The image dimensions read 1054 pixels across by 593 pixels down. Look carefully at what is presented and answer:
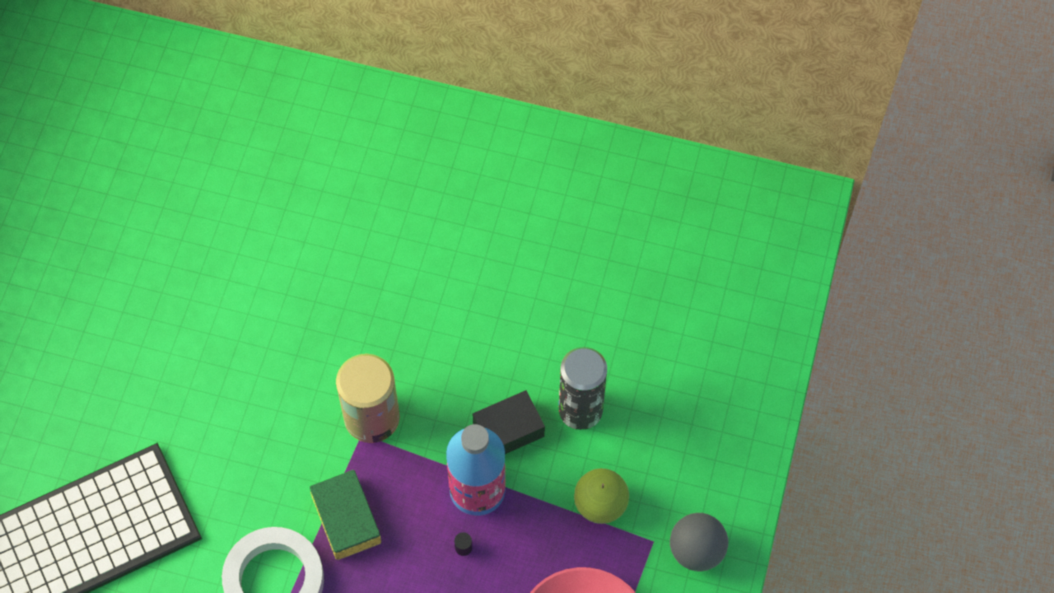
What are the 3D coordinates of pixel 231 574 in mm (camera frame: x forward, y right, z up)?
(2303, -336, -316)

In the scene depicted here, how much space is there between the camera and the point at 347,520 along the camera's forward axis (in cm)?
232.2

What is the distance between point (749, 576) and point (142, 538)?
2.301 ft

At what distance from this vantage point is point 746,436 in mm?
2403

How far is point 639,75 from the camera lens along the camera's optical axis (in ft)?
8.075

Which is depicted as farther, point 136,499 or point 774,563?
point 774,563

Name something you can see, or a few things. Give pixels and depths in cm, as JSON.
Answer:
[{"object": "ball", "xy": [699, 542], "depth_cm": 228.0}, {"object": "can", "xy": [368, 398], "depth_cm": 228.9}]

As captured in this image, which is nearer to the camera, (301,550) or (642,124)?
(301,550)

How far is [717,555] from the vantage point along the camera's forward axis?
2.288 metres

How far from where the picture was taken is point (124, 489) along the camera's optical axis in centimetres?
235.4

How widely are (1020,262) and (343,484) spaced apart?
1548 mm

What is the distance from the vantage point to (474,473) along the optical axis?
2.244 meters

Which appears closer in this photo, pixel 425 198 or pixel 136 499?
pixel 136 499

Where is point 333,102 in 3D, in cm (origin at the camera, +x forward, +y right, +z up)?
(259.1, -24.7, 24.8)

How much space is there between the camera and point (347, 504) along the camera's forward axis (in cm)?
233.0

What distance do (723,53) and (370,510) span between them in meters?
0.671

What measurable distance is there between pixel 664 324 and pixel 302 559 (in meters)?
0.523

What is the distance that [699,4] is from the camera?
2.291 metres
